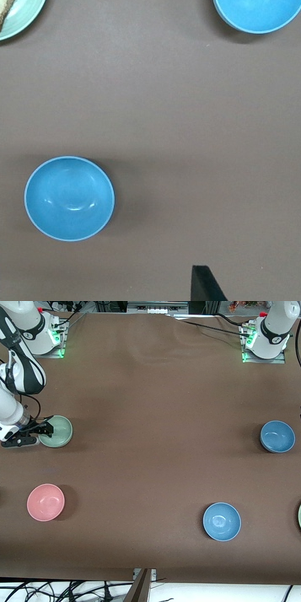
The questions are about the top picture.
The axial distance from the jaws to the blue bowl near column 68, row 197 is 36.6 cm.
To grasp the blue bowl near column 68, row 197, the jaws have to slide left.
